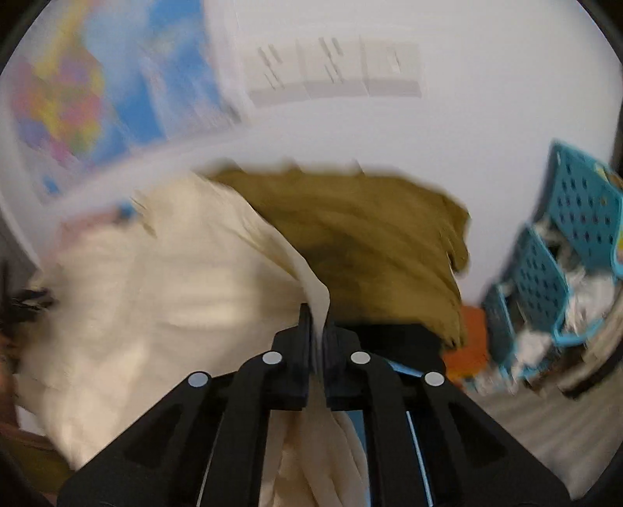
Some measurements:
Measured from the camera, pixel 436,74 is 25 centimeters away.
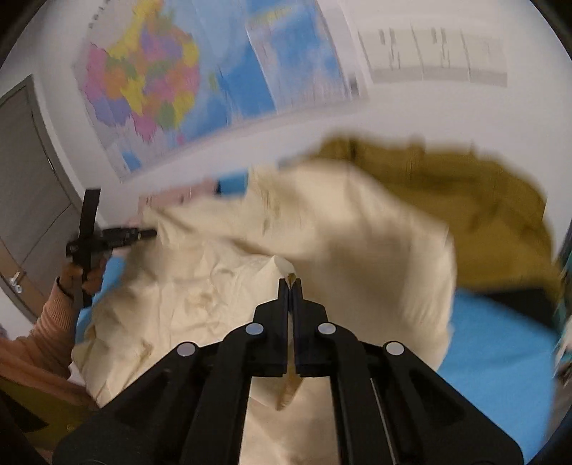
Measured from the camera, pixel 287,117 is 37 centimeters away.
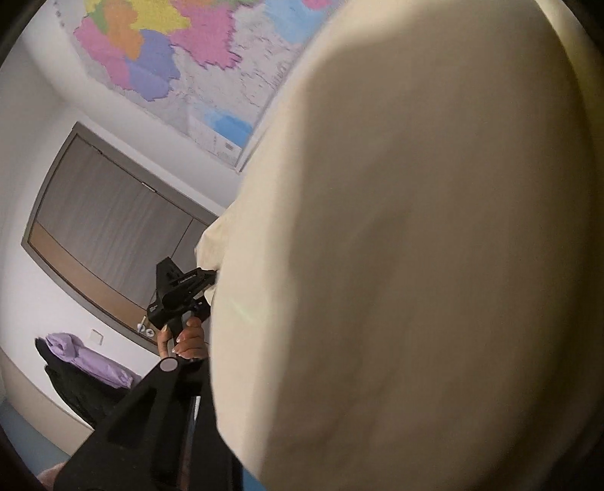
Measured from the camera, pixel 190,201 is 120 centimeters away.
